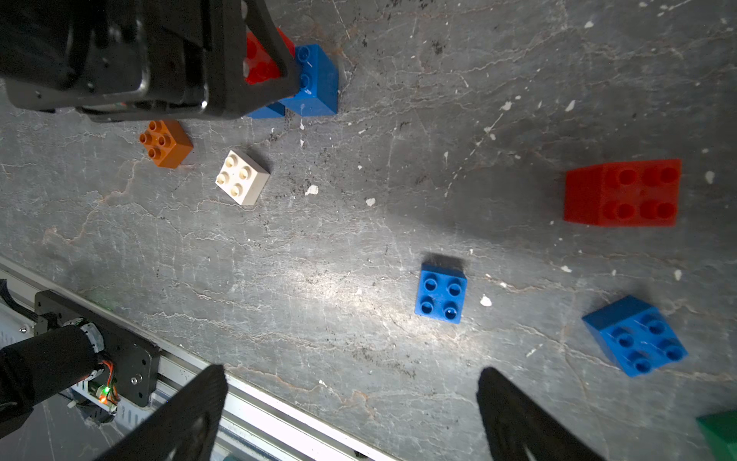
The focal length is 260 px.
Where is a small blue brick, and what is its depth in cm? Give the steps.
Pixel: (441, 293)
Edge pixels: (418, 289), (464, 298)
Size in the image = √((464 − 418)² + (298 − 289)²) = 47 px
Actual size ≈ 3.1 cm
Distance = focal length × actual size / size in the image = 260 × 3.1 / 47 = 17.1 cm
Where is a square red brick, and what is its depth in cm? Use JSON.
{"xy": [622, 191], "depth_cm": 13.4}
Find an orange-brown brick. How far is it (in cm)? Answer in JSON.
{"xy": [166, 143], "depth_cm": 23.0}
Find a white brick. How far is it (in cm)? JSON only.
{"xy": [241, 177], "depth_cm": 21.5}
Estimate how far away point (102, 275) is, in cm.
30.0
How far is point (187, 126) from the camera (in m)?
0.248
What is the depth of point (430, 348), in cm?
20.8
